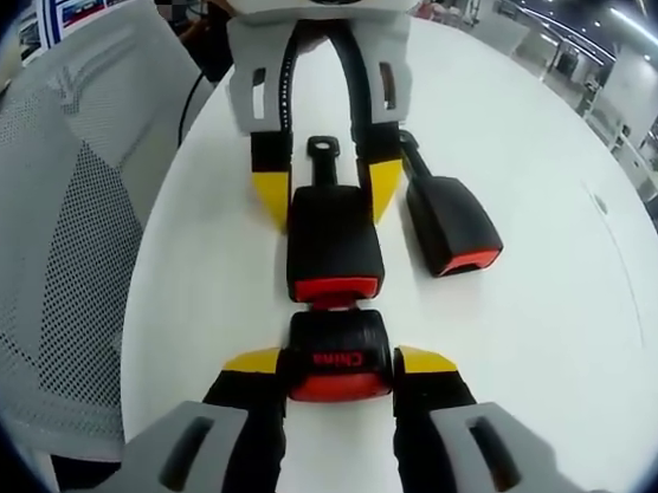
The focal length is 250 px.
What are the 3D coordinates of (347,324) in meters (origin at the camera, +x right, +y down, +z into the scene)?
(0.009, 0.039, 0.121)

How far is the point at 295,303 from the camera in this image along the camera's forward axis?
0.491 feet

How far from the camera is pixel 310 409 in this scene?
0.12 meters

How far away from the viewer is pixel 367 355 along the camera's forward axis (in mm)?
109

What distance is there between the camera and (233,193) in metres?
0.19

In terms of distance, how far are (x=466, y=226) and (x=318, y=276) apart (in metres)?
0.10

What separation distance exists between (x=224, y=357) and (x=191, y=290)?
50mm

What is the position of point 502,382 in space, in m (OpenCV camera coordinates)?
(0.122, 0.096, 0.126)

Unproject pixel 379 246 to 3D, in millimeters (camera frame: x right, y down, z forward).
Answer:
(29, 0, 142)

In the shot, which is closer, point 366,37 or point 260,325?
point 366,37

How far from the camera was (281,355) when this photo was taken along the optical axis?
9.7 centimetres

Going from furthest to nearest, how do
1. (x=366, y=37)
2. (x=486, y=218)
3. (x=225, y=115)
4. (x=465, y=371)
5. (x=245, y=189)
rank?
(x=225, y=115)
(x=245, y=189)
(x=486, y=218)
(x=465, y=371)
(x=366, y=37)

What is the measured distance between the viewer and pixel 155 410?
101 mm

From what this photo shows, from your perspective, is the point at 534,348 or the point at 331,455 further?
the point at 534,348

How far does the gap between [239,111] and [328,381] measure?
140 millimetres

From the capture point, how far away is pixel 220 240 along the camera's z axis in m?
0.17

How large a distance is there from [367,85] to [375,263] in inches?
3.78

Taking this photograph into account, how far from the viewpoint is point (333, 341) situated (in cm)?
11.4

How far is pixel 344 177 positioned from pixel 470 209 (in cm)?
10.4

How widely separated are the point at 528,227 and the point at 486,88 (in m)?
0.36

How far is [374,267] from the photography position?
0.13 metres

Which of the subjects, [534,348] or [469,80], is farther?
[469,80]

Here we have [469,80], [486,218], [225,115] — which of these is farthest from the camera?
[469,80]
